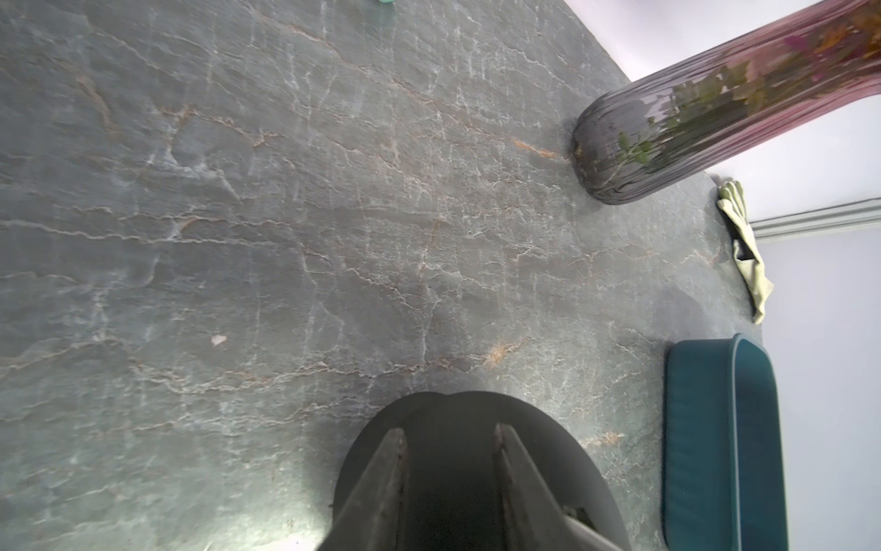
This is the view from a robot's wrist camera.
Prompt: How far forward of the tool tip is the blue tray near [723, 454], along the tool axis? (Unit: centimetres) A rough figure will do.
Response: 13 centimetres

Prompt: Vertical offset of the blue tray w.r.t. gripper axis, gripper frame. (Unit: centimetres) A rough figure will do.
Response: down: 19 centimetres

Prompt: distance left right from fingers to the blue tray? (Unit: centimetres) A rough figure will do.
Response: right: 27 centimetres

